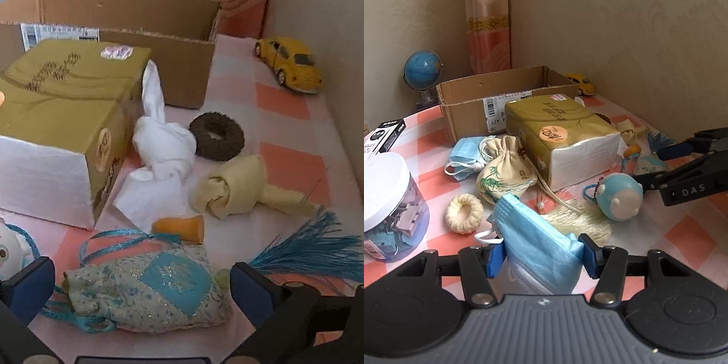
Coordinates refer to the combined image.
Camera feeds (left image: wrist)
the patterned blue pouch at (149, 293) how wide -> ~0.071m.
The patterned blue pouch at (149, 293) to the tissue pack at (35, 127), how far? -> ~0.097m.
